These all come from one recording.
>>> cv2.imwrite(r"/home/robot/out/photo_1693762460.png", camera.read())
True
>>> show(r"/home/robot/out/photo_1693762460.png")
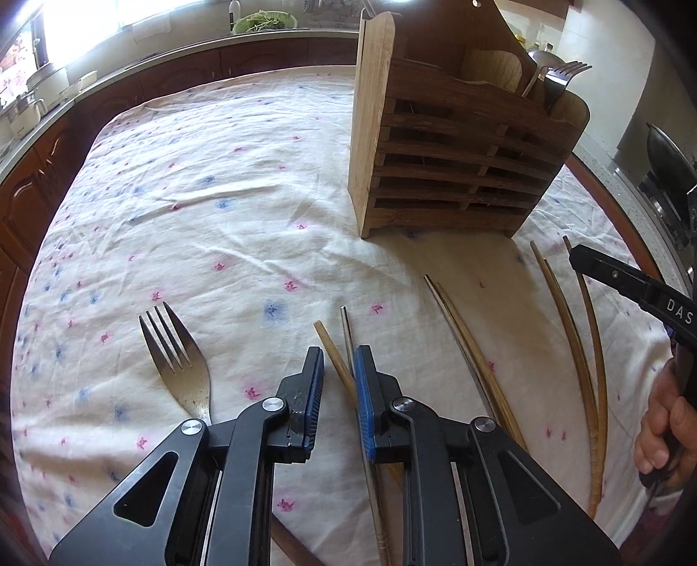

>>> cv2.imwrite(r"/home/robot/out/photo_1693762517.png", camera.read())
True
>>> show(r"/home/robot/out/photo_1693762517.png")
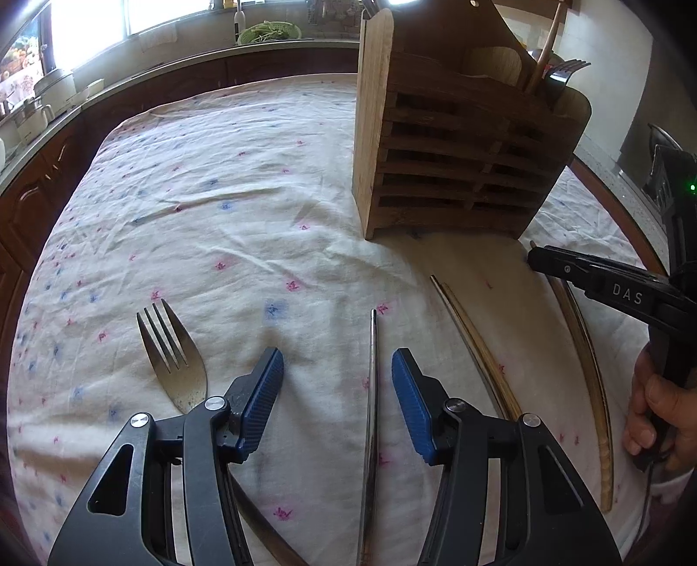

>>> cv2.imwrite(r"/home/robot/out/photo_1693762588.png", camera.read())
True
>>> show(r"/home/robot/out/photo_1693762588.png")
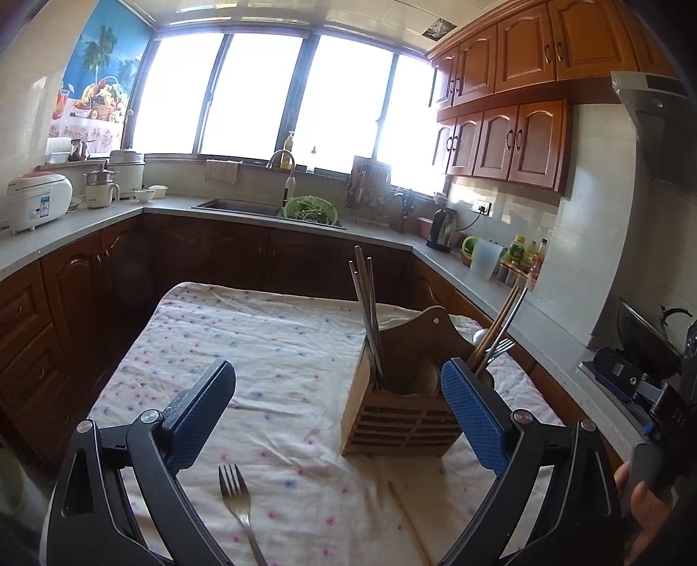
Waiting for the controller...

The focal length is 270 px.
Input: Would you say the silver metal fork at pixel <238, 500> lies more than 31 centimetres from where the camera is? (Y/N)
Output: N
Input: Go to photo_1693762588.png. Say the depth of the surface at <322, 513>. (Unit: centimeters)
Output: 19.4
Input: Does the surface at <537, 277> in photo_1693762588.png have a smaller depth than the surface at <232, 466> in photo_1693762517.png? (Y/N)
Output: N
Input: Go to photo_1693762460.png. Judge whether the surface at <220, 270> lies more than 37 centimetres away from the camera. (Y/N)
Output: N
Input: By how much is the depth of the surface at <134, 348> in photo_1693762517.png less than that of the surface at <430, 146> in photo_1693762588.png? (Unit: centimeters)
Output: 146.7
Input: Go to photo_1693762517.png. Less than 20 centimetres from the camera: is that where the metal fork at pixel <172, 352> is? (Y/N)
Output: Y
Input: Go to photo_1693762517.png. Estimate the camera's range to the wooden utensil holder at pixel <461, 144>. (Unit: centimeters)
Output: 11.5
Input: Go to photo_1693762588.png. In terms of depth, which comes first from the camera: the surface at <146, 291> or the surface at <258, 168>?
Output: surface at <146, 291>
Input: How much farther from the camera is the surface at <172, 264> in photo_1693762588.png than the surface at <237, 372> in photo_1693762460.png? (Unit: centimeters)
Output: 103.0
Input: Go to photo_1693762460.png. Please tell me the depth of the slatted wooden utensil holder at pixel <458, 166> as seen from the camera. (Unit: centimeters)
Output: 13.0
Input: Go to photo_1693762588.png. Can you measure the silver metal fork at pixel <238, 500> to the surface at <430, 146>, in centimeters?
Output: 195.8
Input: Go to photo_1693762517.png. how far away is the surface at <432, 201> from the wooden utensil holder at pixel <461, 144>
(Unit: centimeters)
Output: 4.3
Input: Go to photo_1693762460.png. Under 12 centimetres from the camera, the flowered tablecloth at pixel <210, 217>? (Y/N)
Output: N
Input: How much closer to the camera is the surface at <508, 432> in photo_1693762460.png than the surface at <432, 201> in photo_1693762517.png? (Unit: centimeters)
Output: 4.0
